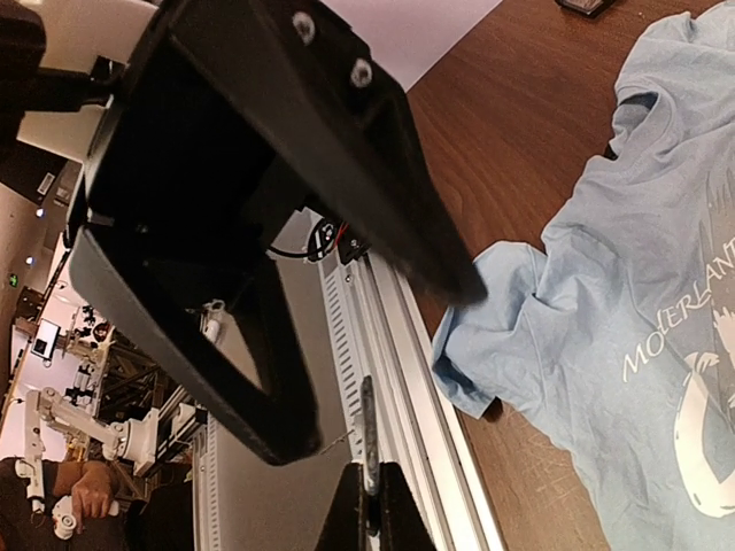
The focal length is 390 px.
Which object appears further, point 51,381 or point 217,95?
point 51,381

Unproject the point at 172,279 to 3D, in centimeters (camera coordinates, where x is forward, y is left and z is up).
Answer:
(10.0, 5.6, -0.2)

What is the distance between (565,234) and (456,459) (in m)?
0.193

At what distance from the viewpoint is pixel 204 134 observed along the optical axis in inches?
3.54

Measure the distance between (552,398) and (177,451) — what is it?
797mm

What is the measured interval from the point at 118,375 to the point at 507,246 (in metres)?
3.767

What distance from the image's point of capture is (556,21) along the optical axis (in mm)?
399

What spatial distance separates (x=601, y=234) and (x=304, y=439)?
0.775ft

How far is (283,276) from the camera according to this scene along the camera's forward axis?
64.7 cm

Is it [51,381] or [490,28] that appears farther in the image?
[51,381]

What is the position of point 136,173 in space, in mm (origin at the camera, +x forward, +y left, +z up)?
(85, 61, 25)

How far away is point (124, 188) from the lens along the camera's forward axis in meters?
0.086

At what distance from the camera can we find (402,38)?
1.825 feet

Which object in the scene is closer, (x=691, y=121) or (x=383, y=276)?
(x=691, y=121)

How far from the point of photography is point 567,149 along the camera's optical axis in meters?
0.325

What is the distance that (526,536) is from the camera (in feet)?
0.703

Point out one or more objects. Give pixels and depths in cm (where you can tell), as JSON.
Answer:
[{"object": "brooch", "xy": [368, 425]}, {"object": "slotted aluminium rail", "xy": [389, 344], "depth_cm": 40.0}]

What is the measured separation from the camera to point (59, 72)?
0.063m
